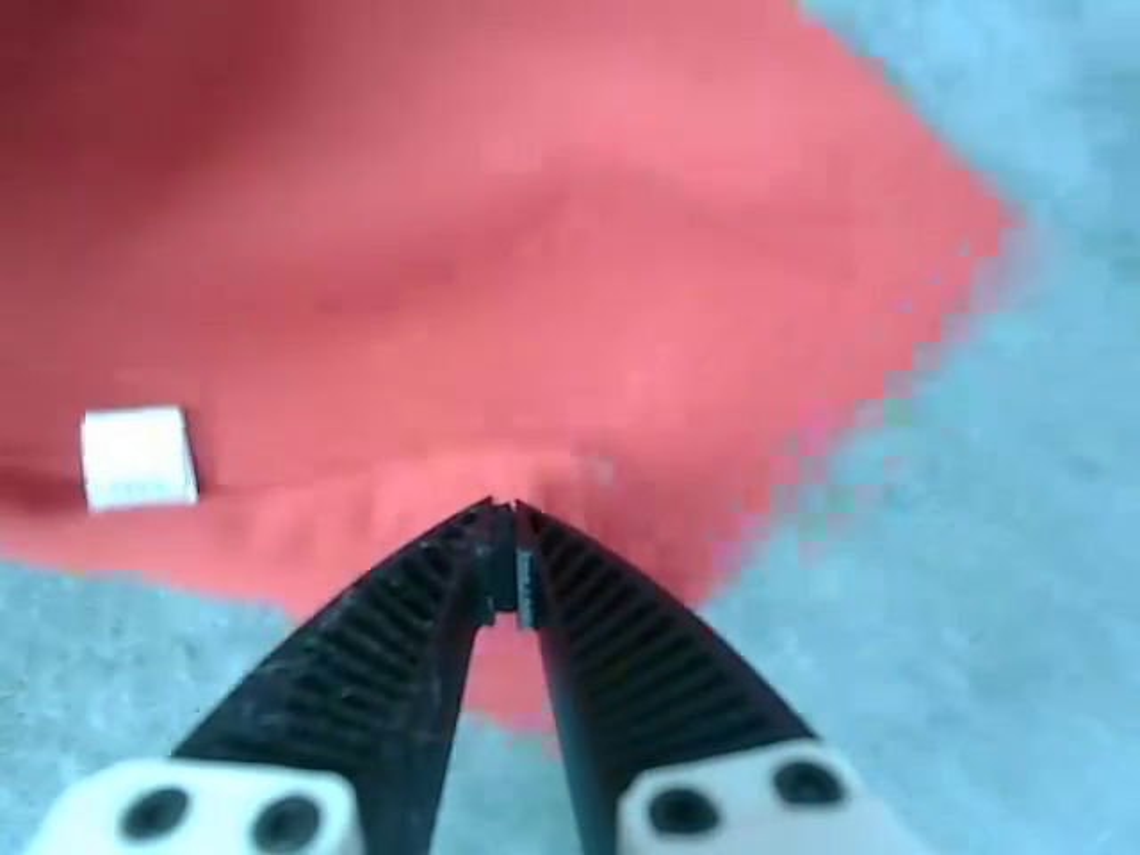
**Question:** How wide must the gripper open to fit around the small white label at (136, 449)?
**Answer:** 20 mm

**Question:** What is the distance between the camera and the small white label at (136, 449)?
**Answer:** 154 mm

